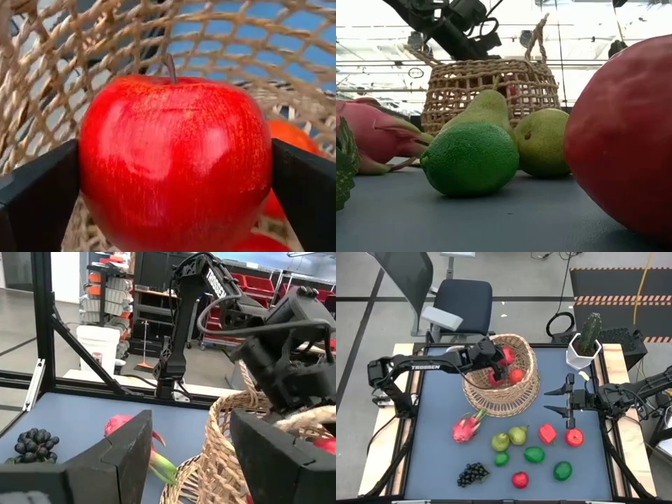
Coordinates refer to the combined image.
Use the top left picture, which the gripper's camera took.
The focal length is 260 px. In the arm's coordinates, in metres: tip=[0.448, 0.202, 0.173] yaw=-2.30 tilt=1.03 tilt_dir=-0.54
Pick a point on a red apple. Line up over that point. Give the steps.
Red apple: at (173, 163)
Going straight down, the gripper lands at: (173, 153)
Error right in the picture ≈ 0.005 m
Error up in the picture ≈ -0.017 m
Picture right, in the arm's axes = (cos(yaw), sin(yaw)) = (cos(-2.30), sin(-2.30)) = (-0.666, -0.746)
Picture up, in the arm's axes = (-sin(yaw), cos(yaw)) = (0.746, -0.666)
Move = error right × picture right + error up × picture up = 0.005 × (-0.666, -0.746) + (-0.017) × (0.746, -0.666) = (-0.016, 0.008) m
New position = tip + move = (0.448, 0.202) + (-0.016, 0.008) = (0.432, 0.210) m
Distance to move = √((-0.016)² + 0.008²) = 0.018 m
Lined up before moving (within 0.02 m)? 0.018 < 0.02, so yes
